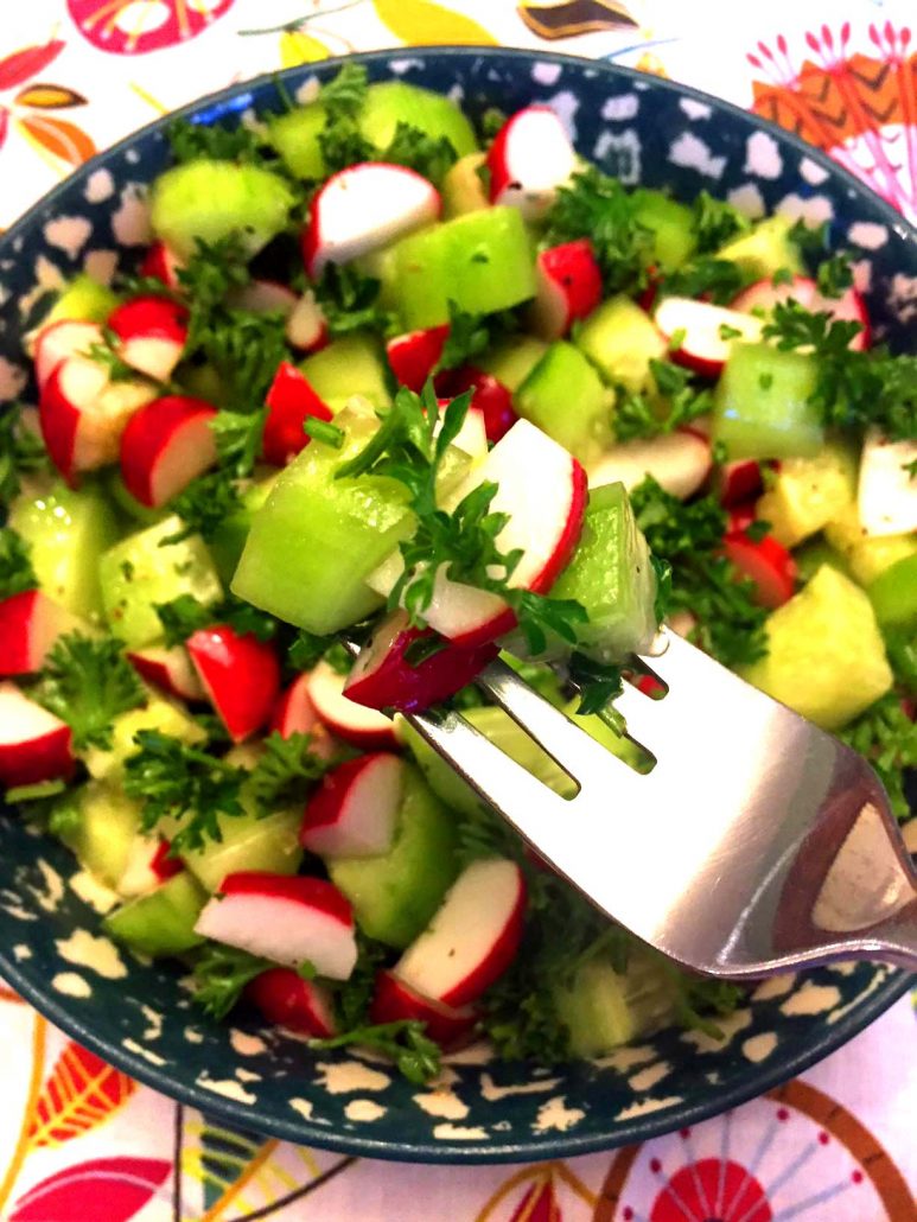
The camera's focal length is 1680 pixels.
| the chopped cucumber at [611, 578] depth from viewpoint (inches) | 7.4 |
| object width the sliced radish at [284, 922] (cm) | 1.3 |
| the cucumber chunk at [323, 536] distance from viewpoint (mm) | 188 |
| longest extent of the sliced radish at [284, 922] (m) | 0.022 |
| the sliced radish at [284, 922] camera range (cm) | 24.2 |
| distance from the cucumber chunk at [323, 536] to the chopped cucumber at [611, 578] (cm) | 3.3 |
